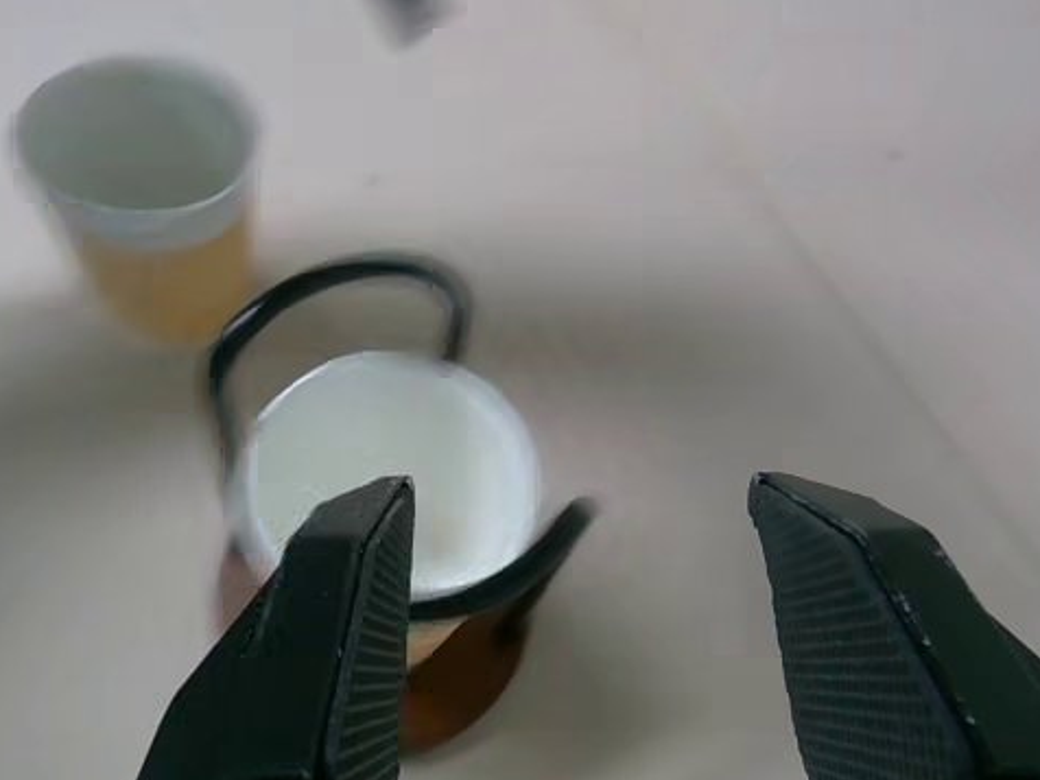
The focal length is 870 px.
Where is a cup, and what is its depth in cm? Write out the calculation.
Pixel: (136, 149)
Opposite edges: (89, 61), (236, 309)
Size in the image = sqrt((236 - 89)**2 + (309 - 61)**2) = 288 px
Real size ~ 9.3 cm
Depth = focal length * real size / size in the image = 870 * 9.3 / 288 = 28.1 cm
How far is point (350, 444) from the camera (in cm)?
22.7
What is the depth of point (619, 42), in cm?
46.6
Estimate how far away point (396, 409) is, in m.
0.232
